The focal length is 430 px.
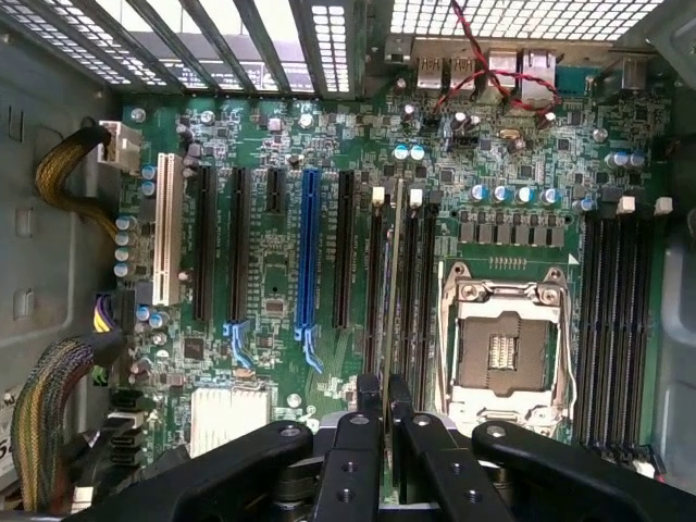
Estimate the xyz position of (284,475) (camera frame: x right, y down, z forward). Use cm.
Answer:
(-1.4, 4.8, 9.7)

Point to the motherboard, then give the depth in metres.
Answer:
[273, 295], 0.252 metres

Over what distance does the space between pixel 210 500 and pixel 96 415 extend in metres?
0.214

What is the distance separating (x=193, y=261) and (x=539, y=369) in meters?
0.212

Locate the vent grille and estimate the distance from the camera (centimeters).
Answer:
(522, 16), 18.8 centimeters

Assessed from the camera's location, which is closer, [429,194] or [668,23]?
[668,23]

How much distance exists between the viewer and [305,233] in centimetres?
24.4

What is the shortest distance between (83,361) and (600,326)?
265mm

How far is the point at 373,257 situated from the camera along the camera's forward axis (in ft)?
0.813

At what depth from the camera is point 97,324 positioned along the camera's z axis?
0.221 m

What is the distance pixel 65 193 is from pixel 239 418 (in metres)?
0.149

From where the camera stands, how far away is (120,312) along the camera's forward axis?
238mm

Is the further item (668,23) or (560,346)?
(560,346)

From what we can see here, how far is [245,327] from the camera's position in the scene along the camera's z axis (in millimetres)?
249

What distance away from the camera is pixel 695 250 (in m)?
0.231

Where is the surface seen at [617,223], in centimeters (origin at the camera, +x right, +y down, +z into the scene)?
(15.4, -2.4, 24.2)

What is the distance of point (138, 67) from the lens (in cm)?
21.6

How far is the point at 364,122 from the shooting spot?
24.8 cm
